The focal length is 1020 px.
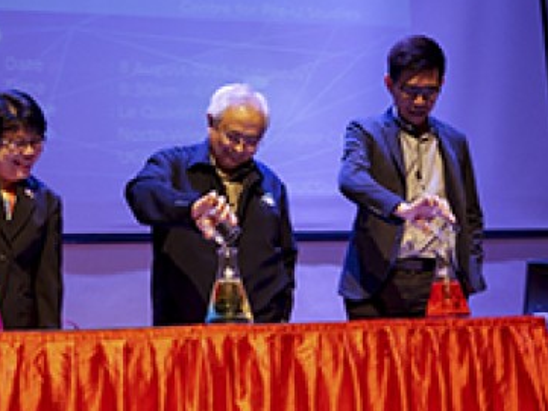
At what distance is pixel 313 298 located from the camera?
443cm

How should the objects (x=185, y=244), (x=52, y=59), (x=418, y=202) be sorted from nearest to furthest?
(x=418, y=202) < (x=185, y=244) < (x=52, y=59)

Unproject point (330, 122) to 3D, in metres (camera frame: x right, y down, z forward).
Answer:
(0.25, -0.37, 4.45)

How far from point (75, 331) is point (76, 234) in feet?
7.26

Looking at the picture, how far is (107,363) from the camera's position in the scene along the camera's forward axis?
2009mm

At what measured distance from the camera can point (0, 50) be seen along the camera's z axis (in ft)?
13.6

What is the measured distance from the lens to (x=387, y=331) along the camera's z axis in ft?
6.95

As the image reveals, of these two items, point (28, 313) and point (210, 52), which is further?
point (210, 52)

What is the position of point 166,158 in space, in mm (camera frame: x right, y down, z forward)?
(-312, -137, 2980)

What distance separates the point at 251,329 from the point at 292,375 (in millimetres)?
124

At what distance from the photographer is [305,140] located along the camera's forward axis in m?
4.40

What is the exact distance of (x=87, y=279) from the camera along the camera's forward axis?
4.23 m

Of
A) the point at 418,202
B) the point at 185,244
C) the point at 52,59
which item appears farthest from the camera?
the point at 52,59

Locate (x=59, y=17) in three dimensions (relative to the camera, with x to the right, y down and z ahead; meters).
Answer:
(-0.88, -0.77, 4.21)

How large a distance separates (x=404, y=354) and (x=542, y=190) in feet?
9.20

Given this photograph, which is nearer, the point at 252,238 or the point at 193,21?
the point at 252,238

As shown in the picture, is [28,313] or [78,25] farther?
[78,25]

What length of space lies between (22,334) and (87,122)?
2.28 meters

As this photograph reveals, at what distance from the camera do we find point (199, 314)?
2.87m

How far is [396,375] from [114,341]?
58cm

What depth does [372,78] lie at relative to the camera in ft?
14.9

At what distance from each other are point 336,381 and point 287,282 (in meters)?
0.90

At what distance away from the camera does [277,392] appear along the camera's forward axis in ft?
6.76
